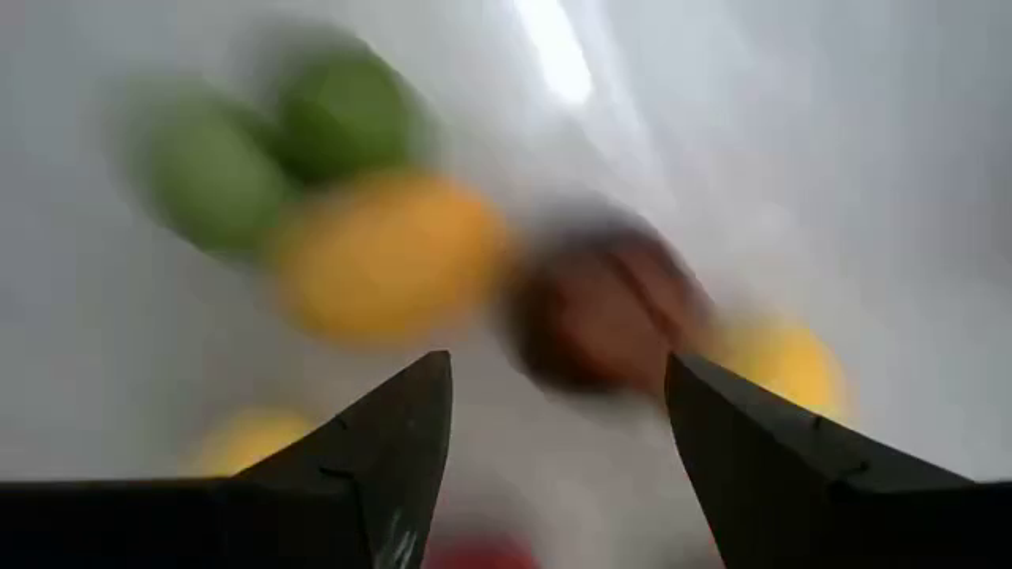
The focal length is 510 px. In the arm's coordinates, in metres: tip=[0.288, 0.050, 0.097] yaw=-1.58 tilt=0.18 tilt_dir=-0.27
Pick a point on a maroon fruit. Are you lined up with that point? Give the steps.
Maroon fruit: pixel (606, 305)
Where the gripper would land: (523, 284)
Offset right in the picture ~ 0.026 m
Offset up in the picture ~ -0.001 m
Picture right, in the arm's axes = (cos(yaw), sin(yaw)) = (cos(-1.58), sin(-1.58)) = (-0.009, -1.000)
Picture up, in the arm's axes = (-sin(yaw), cos(yaw)) = (1.000, -0.009)
Move = offset right * picture right + offset up * picture up = 0.026 * (-0.009, -1.000) + (-0.001) * (1.000, -0.009) = (-0.001, -0.026) m
New position = tip + move = (0.288, 0.050) + (-0.001, -0.026) = (0.287, 0.024) m
Distance to move = sqrt((-0.001)**2 + (-0.026)**2) = 0.026 m
Lined up (within 0.02 m)? 0.026 >= 0.02, so no
